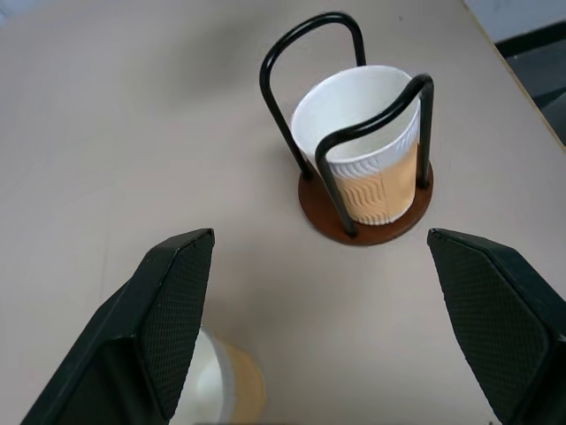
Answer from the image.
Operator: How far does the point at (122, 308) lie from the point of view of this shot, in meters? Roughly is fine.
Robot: 0.06
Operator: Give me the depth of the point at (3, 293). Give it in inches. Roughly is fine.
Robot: 14
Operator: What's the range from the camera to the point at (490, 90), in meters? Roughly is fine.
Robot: 0.28
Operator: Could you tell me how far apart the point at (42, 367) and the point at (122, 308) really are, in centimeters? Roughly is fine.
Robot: 32
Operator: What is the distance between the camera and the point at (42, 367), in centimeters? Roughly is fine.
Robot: 30
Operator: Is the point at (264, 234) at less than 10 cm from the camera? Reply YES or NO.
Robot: NO
